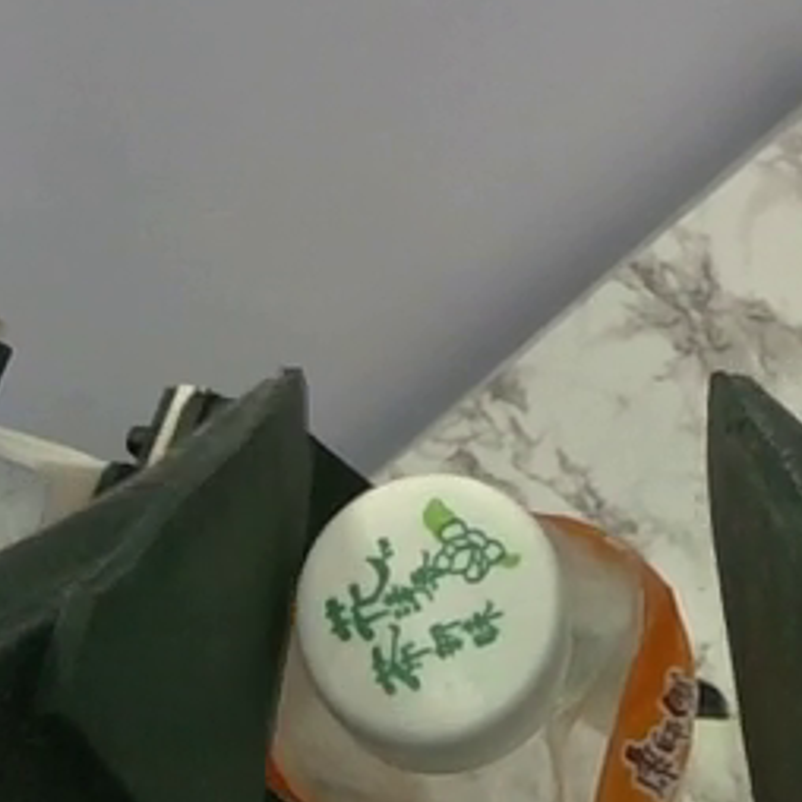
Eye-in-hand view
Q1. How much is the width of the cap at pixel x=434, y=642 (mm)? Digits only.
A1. 29

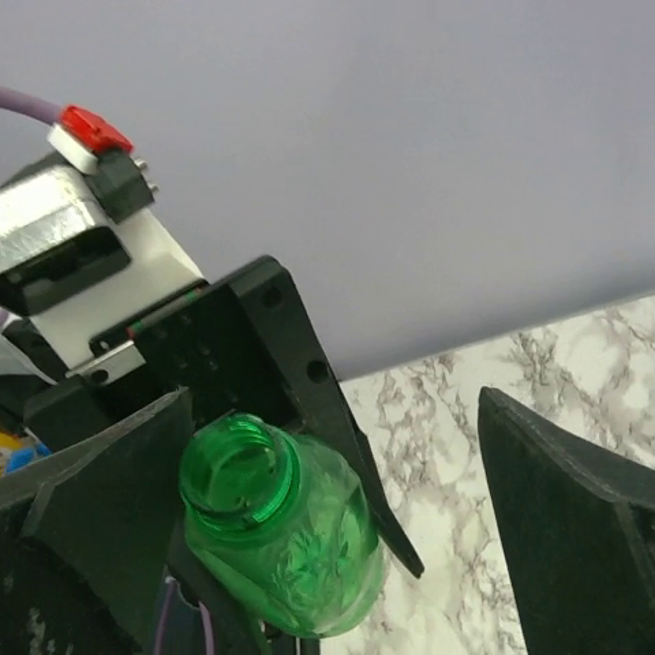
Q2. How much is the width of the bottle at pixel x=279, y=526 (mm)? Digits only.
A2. 50

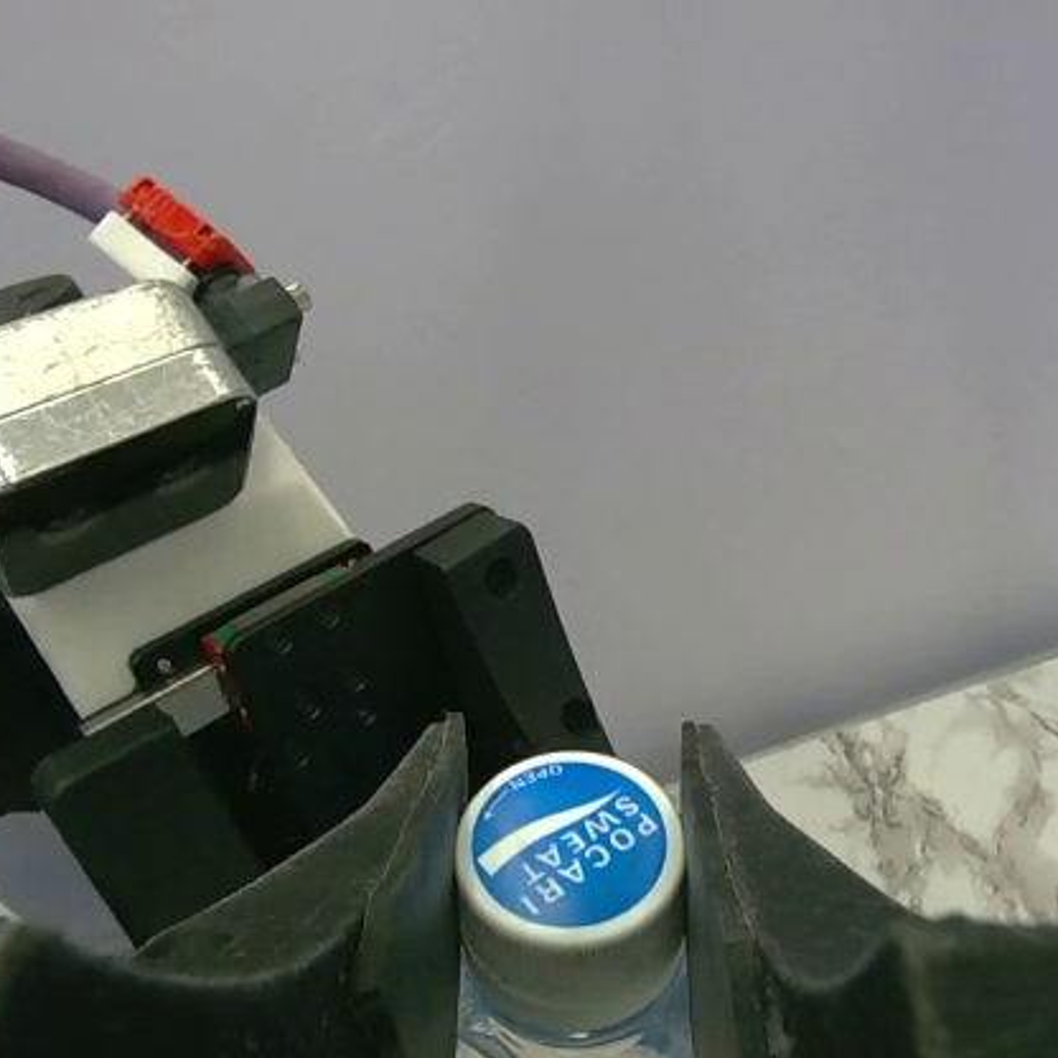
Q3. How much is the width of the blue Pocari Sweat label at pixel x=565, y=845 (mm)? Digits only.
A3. 24

